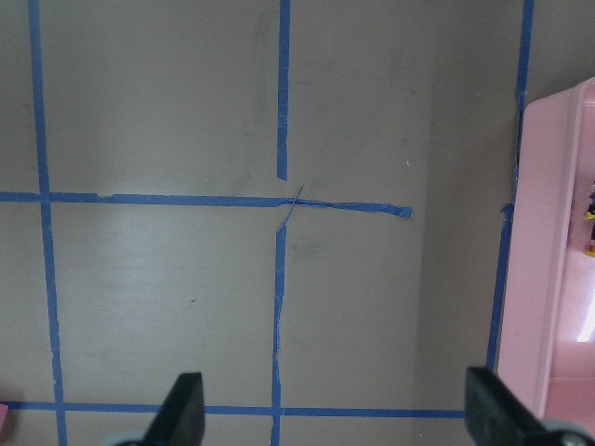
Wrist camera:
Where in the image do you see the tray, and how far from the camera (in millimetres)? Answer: column 548, row 280, 371 mm
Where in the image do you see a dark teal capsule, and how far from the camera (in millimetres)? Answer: There isn't a dark teal capsule in this view.
